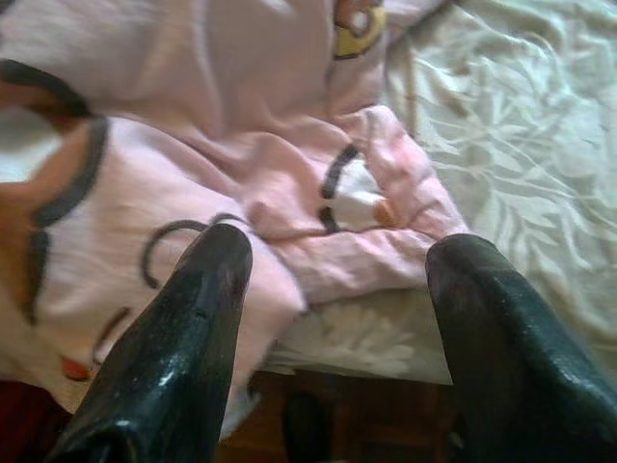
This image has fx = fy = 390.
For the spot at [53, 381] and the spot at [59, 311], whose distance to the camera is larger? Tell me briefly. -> Probably the spot at [53, 381].
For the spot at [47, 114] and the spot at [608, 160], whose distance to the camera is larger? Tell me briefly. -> Probably the spot at [608, 160].
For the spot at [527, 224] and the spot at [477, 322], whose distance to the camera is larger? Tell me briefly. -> Probably the spot at [527, 224].
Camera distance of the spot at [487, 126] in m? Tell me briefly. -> Estimated at 0.316 metres.
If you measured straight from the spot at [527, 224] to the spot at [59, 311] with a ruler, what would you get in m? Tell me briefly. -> Just about 0.312 metres.
